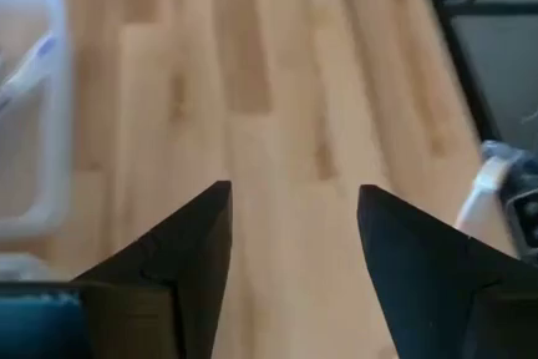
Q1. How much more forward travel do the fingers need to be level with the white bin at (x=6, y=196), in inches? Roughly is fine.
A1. approximately 7 in

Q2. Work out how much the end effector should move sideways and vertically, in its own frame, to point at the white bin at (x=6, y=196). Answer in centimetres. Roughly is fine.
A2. 20 cm left, then 9 cm down

